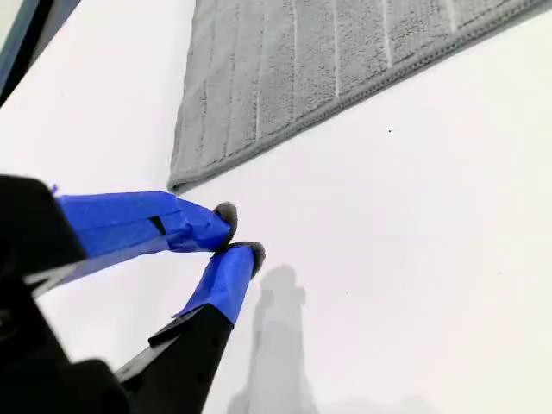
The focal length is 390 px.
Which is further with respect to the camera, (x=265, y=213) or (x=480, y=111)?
(x=265, y=213)

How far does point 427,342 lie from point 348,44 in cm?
12.6

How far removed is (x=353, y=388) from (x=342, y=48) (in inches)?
5.42

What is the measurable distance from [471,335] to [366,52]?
116 millimetres

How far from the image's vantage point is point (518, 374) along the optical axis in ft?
0.328

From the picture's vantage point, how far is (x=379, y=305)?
129mm

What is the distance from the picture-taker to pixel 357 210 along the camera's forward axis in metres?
0.146

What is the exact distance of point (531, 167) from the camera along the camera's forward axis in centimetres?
11.3

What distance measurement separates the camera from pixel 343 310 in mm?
137

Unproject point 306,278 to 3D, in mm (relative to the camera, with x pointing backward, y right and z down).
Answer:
(-151, 11, 28)

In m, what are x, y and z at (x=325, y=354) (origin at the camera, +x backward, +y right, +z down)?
(-0.136, 0.016, 0.052)

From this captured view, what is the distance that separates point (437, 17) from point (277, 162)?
0.086 metres

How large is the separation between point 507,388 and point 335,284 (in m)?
0.059

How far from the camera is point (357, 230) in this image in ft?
0.470

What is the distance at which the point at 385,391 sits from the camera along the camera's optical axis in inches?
4.72

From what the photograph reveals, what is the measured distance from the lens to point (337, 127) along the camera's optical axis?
0.165 metres

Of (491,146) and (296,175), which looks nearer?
(491,146)

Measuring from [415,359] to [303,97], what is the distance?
4.71 inches

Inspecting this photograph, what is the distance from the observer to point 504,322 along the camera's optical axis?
0.347 ft

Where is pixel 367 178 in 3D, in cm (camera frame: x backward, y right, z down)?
(-14.7, 3.4, -1.0)

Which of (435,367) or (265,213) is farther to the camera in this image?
(265,213)
